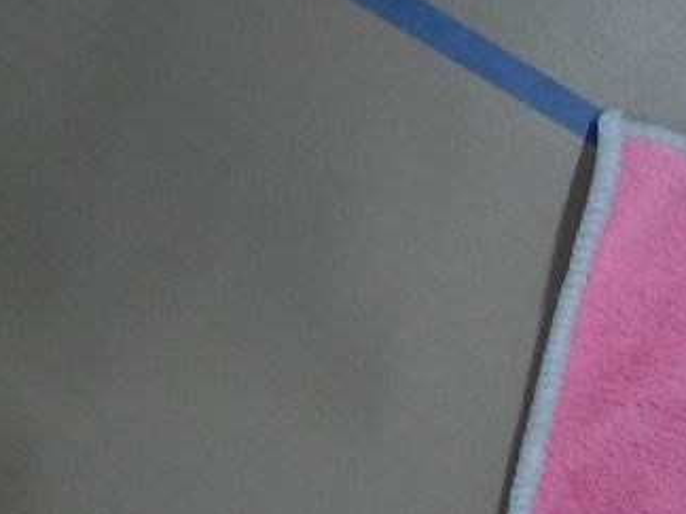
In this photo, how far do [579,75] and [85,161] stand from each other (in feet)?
0.412

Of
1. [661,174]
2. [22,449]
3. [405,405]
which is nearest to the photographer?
[22,449]

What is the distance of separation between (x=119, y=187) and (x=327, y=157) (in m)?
0.047

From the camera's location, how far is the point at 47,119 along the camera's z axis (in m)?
0.222

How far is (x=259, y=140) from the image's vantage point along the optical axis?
234 millimetres

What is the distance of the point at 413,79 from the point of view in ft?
0.806

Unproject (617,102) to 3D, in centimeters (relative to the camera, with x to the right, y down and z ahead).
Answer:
(7.3, -4.2, 26.1)

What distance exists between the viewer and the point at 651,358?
0.255 meters

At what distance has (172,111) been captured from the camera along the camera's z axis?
0.229 m

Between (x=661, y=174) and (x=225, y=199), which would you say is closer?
(x=225, y=199)

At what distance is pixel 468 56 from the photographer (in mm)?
250

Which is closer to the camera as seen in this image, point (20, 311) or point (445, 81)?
point (20, 311)

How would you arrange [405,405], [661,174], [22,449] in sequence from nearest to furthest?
[22,449]
[405,405]
[661,174]

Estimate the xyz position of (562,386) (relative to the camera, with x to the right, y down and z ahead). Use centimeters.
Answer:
(5.6, 3.3, 24.8)

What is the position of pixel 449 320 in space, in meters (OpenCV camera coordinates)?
(0.027, 0.016, 0.243)

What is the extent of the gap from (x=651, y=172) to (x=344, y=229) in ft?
0.284

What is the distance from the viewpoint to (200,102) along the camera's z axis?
0.757ft

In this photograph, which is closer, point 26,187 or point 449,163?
point 26,187

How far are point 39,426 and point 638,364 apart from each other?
14.8cm

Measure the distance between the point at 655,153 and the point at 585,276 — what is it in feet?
0.131

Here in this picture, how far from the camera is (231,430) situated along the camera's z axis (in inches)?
8.94

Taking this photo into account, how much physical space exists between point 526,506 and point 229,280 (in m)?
0.093

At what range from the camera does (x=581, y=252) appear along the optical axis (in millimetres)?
253
